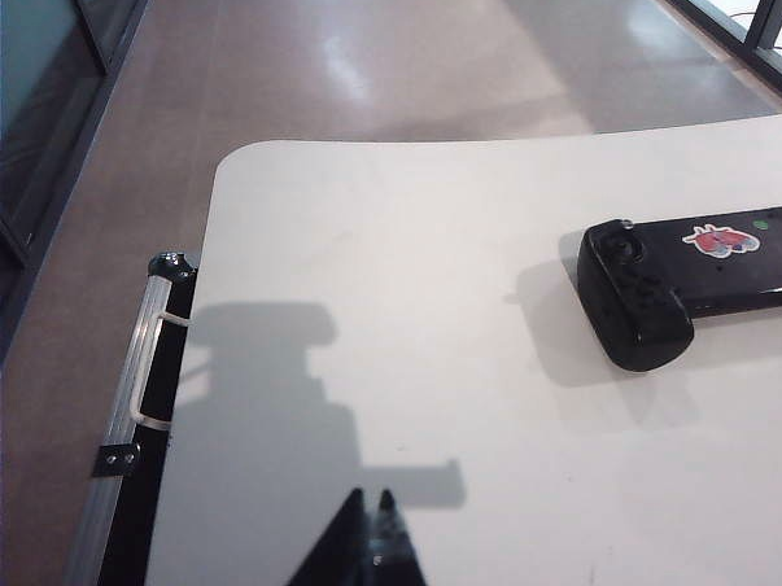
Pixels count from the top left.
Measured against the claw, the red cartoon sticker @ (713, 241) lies right.
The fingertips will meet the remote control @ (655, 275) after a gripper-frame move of 150 mm to the right, 99 mm down and 259 mm forward.
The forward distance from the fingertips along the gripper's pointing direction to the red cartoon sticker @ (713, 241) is 306 mm.
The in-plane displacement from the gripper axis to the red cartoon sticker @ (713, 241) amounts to 205 mm to the right and 98 mm down.
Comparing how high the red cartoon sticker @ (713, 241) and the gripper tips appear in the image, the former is higher.
